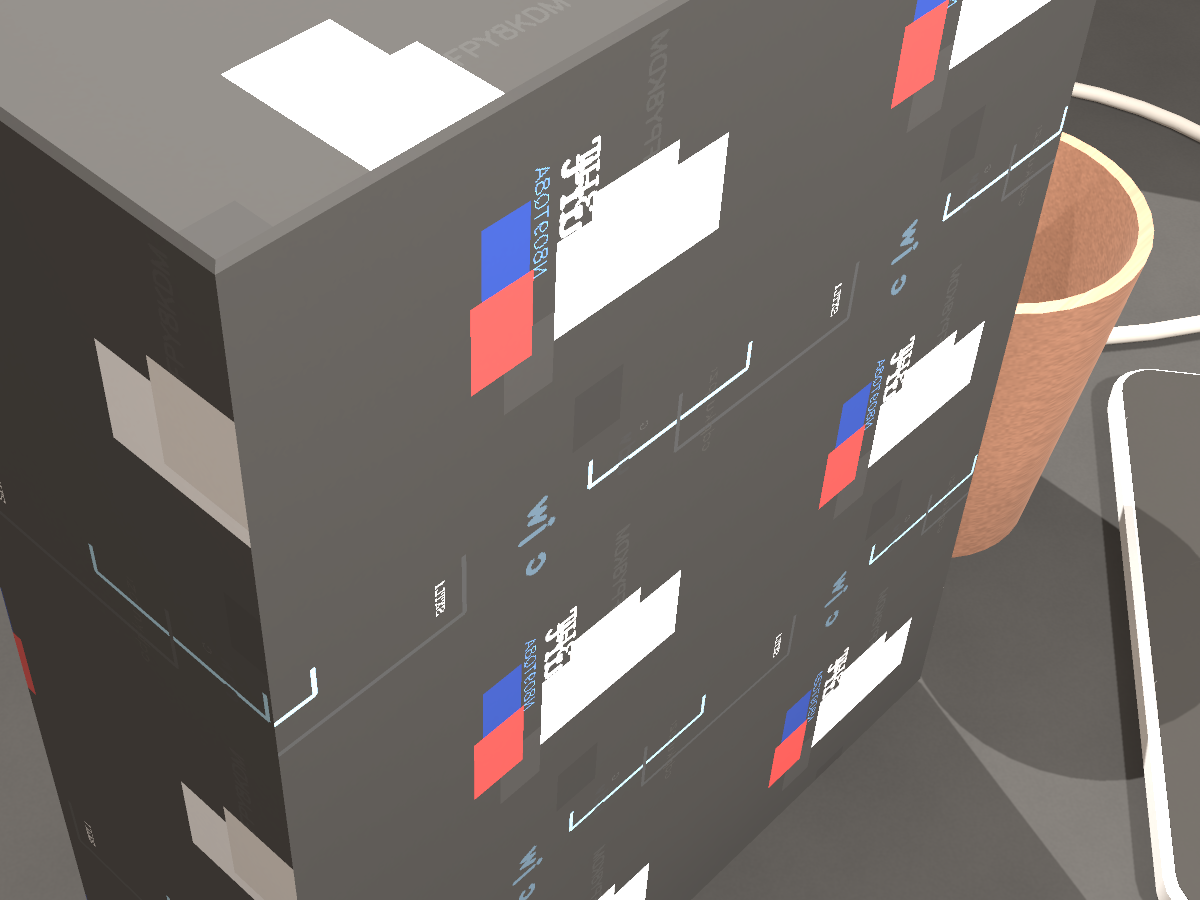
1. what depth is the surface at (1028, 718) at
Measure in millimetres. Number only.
398
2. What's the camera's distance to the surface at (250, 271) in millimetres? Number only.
172
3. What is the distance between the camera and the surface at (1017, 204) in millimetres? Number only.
305
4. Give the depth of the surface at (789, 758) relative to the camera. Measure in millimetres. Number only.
364
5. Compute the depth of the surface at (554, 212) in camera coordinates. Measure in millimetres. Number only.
205
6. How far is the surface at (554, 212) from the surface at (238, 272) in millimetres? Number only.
44
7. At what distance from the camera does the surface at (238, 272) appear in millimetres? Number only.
171
